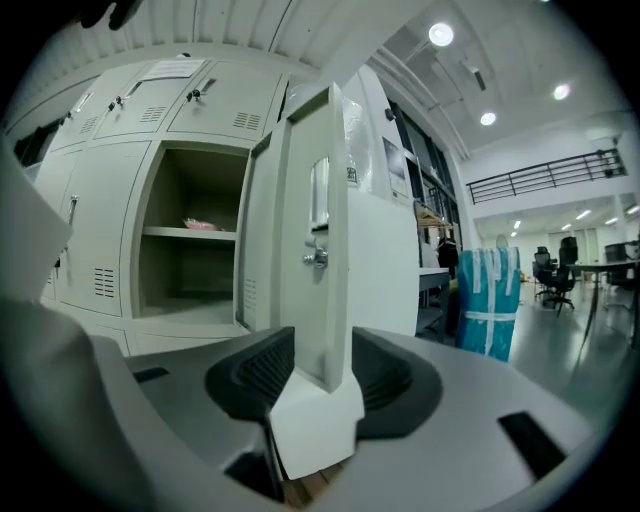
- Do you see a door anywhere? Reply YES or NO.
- YES
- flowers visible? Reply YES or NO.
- NO
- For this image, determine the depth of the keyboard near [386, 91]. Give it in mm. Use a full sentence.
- I don't see the keyboard anywhere in the frame.
